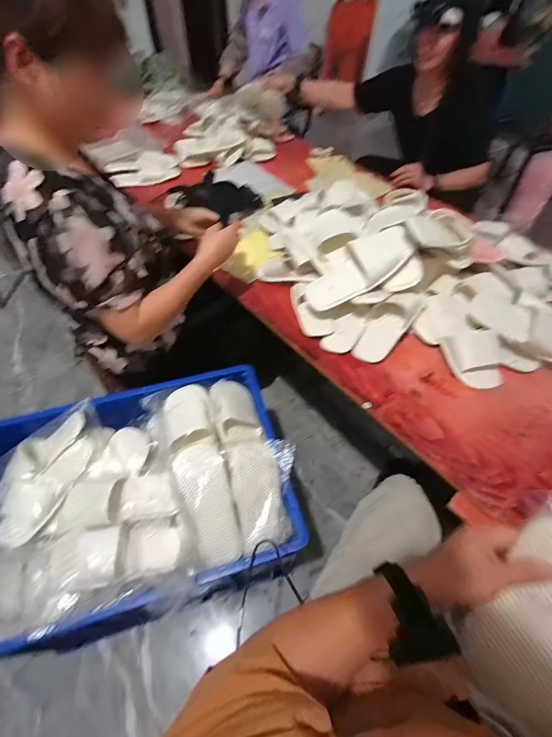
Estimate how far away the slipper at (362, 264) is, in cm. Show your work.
Edge pixels: (305, 300), (408, 237)
Actual size across the line of sight ≈ 28.7 cm
Apparent size = √((408 - 305)² + (300 - 237)²) = 121 px
Focal length ≈ 330 px
Depth = focal length · actual size / apparent size = 330 · 28.7 / 121 = 78.3 cm
